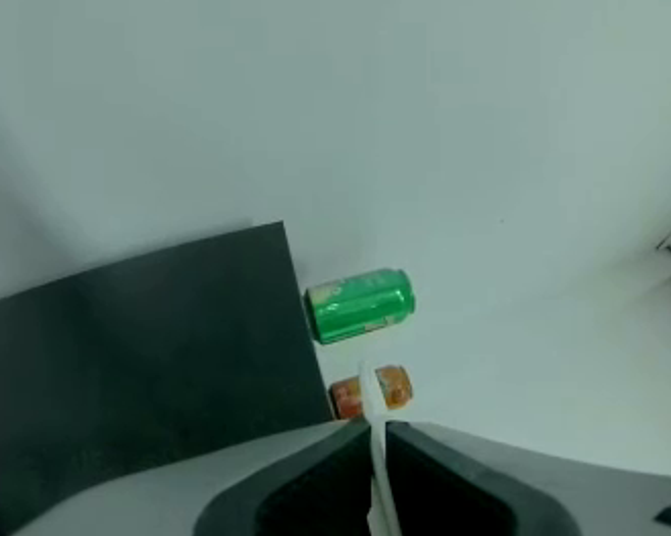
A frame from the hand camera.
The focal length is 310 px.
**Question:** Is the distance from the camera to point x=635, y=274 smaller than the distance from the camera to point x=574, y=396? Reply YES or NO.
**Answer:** NO.

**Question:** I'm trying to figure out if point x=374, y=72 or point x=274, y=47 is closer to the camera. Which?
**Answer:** Looks like point x=274, y=47.

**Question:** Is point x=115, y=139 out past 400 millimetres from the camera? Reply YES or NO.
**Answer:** NO.

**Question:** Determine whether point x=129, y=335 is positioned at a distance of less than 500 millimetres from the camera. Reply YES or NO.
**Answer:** YES.

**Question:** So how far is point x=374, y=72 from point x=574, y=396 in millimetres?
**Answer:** 1031 millimetres or so.

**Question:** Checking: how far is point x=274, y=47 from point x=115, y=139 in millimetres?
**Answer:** About 166 millimetres.

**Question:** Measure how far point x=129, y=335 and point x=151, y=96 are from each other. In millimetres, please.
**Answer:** Around 203 millimetres.

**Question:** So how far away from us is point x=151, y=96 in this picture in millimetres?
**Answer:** It's about 234 millimetres away.

